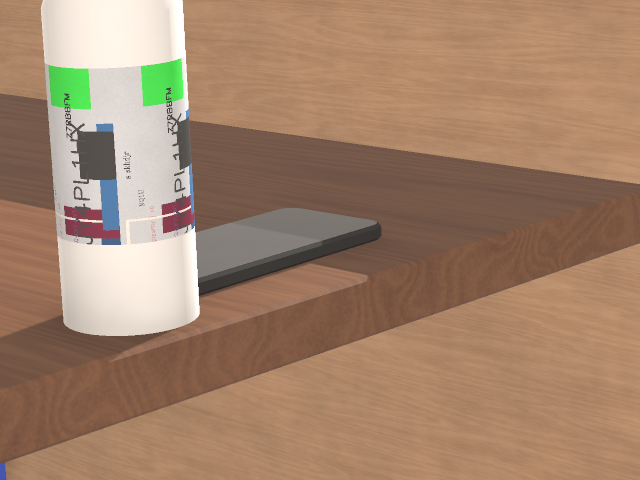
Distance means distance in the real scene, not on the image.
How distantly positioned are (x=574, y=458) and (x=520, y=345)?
0.097 meters

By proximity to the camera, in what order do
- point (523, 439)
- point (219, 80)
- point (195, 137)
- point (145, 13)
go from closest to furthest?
point (145, 13), point (195, 137), point (523, 439), point (219, 80)

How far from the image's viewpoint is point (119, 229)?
782mm

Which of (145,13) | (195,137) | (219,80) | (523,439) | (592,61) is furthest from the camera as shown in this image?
(219,80)

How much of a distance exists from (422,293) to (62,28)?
0.236m

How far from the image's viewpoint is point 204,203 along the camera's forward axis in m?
1.041

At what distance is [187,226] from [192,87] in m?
0.882

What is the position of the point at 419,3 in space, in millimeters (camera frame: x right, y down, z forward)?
(78, -186, 1465)

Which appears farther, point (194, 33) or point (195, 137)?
point (194, 33)

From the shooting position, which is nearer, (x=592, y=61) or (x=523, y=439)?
(x=592, y=61)

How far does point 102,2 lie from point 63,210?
0.093 m

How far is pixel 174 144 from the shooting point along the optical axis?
0.787 metres

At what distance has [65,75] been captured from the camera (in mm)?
773

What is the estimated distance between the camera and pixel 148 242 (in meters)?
0.787

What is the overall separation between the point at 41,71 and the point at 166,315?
106.4 cm

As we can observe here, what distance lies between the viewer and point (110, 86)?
76.8 cm

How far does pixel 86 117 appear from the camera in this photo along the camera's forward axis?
2.536 ft

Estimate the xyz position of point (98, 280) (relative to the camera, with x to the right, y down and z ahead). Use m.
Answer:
(-0.094, 0.017, 0.790)

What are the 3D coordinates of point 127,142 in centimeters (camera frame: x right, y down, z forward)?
(-8.0, -4.1, 77.4)

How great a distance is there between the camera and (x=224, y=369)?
0.813 meters

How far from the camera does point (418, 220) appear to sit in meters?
0.981

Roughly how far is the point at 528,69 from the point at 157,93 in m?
0.670

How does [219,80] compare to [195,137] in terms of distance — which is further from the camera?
[219,80]
